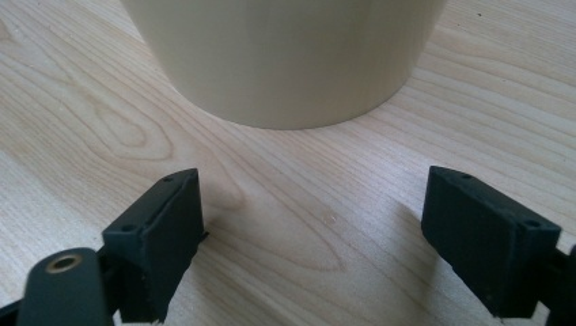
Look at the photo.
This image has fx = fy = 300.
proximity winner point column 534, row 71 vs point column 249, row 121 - point column 249, row 121
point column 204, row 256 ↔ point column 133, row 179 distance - 1.6 in
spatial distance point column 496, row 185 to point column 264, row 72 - 3.7 in
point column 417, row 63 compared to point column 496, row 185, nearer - point column 496, row 185
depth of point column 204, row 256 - 3.8 in
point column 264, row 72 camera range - 3.7 in
